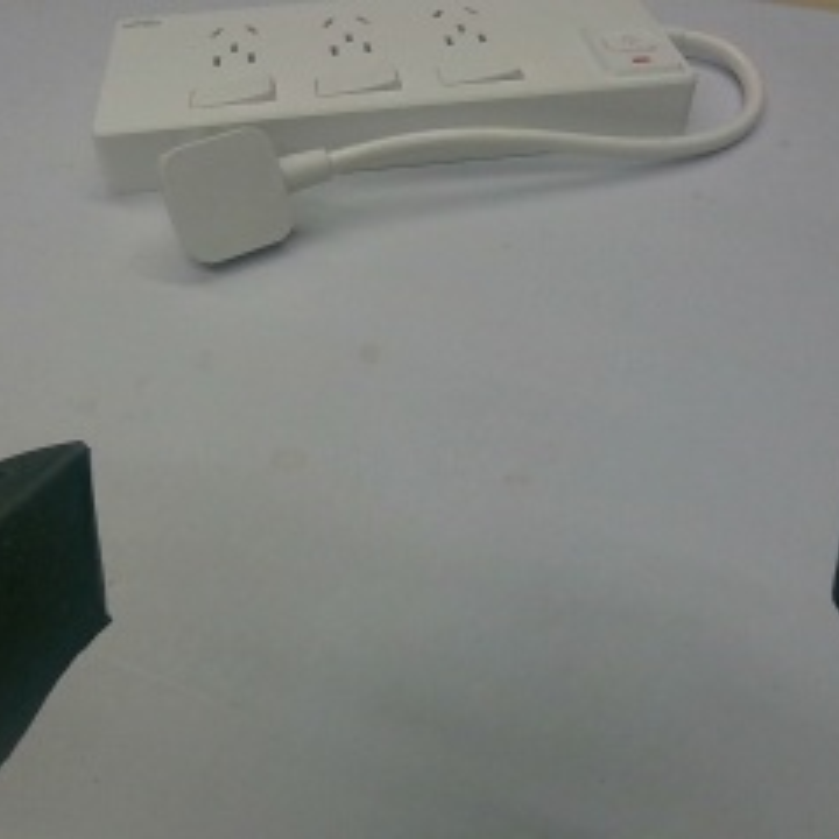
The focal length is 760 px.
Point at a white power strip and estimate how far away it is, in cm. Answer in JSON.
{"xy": [274, 96], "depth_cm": 26.5}
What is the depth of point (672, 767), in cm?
14.8
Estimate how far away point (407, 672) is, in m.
0.161
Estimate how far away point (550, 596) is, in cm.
17.2
